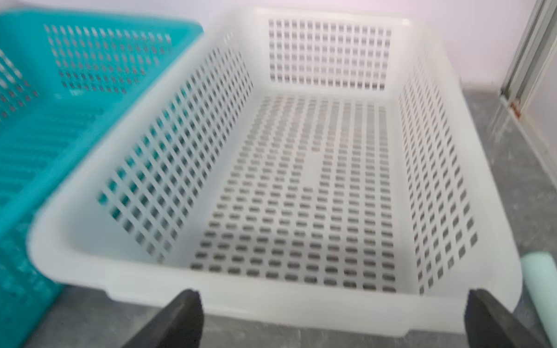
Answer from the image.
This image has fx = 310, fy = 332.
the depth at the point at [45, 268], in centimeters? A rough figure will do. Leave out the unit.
18
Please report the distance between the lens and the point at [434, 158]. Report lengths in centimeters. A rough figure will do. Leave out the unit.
25
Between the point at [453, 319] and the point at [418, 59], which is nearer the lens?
point at [453, 319]
